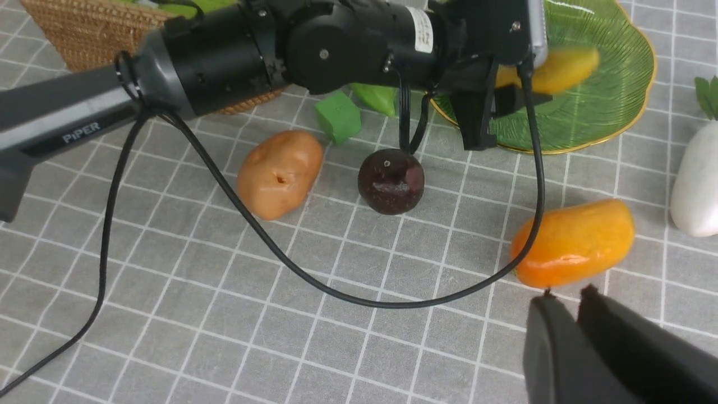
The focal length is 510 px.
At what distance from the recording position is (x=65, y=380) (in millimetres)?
439

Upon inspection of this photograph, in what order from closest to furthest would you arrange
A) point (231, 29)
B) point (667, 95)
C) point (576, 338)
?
point (576, 338)
point (231, 29)
point (667, 95)

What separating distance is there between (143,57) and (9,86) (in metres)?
0.41

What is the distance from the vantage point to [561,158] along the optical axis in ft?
1.72

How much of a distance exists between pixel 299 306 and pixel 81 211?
24.7 centimetres

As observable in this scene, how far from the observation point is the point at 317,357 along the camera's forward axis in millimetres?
440

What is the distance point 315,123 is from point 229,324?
0.751 feet

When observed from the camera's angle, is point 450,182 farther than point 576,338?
Yes

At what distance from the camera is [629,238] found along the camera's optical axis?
1.416 ft

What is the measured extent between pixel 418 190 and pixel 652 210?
228 millimetres

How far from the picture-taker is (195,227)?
50.0 cm

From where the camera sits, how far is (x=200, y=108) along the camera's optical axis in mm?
326

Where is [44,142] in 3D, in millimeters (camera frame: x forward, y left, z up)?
(301, 192, 40)

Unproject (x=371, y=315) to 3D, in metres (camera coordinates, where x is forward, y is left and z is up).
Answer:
(0.455, -0.001, -0.093)

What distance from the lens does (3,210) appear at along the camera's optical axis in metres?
0.31

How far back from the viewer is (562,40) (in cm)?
58.7

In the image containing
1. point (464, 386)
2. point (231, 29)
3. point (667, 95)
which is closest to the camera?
point (231, 29)

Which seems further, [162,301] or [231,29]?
[162,301]

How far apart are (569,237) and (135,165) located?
0.43 metres

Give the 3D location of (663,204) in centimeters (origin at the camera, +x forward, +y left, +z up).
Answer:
(49.4, -28.4, 0.6)

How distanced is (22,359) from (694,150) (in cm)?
63.8

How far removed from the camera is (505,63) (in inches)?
14.44
